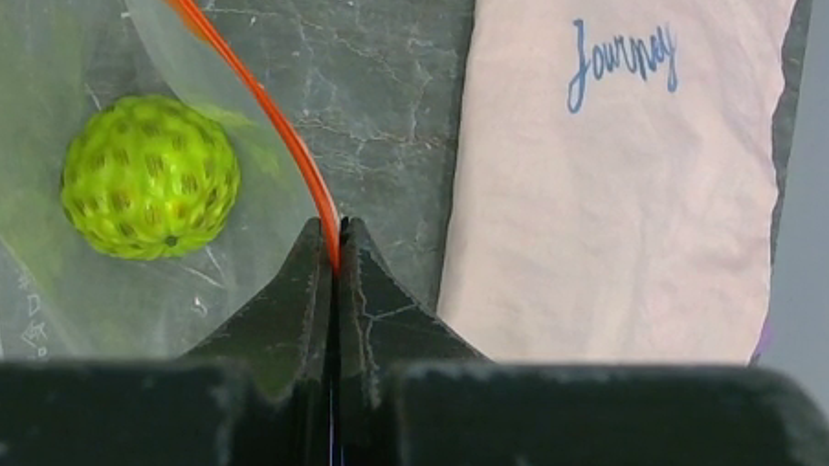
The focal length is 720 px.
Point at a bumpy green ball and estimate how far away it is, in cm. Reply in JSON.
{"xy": [151, 171], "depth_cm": 30.2}
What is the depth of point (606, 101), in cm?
44.7
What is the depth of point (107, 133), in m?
0.312
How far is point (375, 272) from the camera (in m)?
0.111
